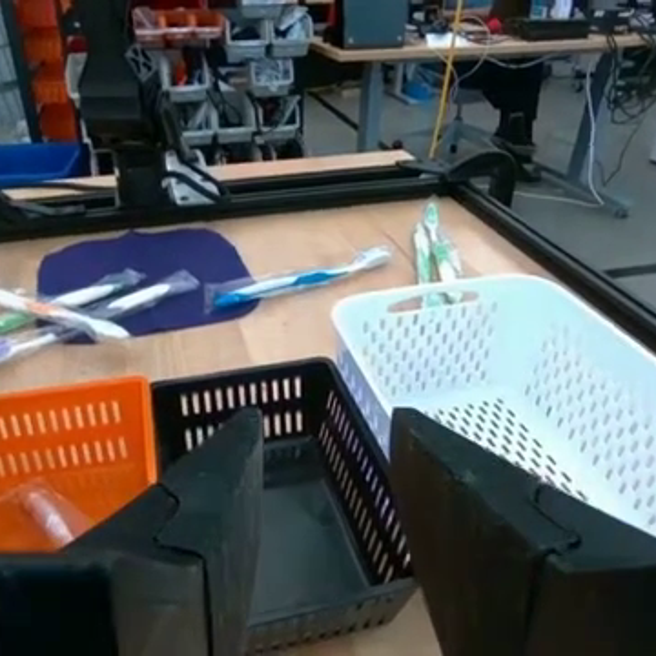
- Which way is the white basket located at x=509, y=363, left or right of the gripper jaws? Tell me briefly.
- Right, judging by the image.
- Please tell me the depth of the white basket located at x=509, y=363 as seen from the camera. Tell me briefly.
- Estimated at 0.393 meters.
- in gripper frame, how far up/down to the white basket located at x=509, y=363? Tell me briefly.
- Shift 0.103 meters down.
